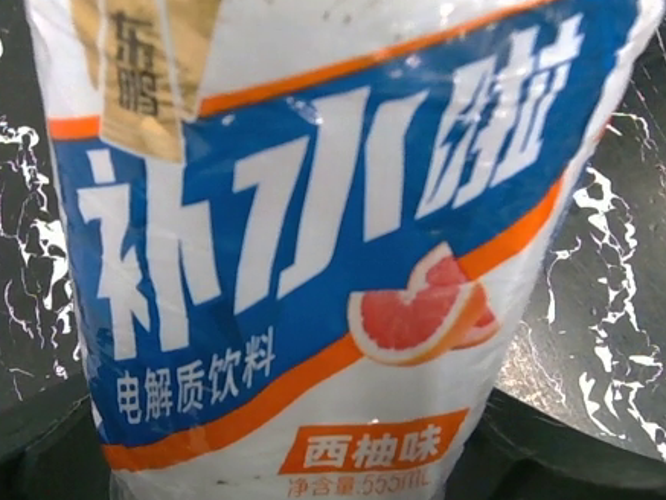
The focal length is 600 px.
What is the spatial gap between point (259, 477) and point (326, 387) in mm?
16

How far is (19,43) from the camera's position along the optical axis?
1.268 feet

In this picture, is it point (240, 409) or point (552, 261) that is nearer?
point (240, 409)

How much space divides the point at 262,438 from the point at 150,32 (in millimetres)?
45

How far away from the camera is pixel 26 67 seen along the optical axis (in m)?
0.384

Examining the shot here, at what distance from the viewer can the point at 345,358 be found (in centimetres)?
6.4

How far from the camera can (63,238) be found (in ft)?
1.212

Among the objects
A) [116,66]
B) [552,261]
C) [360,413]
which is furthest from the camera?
[552,261]

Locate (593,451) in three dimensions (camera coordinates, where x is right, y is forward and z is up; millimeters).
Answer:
(33, 77, -26)

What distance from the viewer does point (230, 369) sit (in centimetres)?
6.2

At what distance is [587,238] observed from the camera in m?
0.348

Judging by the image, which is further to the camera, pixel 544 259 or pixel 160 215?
pixel 544 259

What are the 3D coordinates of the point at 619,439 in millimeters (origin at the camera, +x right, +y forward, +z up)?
(156, 334, -104)

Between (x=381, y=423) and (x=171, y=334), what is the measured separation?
2.7 cm

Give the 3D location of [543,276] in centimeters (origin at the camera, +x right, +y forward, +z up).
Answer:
(11.9, 34.7, -1.5)

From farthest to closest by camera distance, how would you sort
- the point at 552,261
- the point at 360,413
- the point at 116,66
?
1. the point at 552,261
2. the point at 360,413
3. the point at 116,66

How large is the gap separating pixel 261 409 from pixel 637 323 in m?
0.328

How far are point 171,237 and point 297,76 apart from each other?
0.062 feet

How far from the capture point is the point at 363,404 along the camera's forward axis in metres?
0.068

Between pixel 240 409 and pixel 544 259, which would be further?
pixel 544 259

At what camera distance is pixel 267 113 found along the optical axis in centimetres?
5.0

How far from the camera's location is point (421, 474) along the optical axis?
0.079 meters
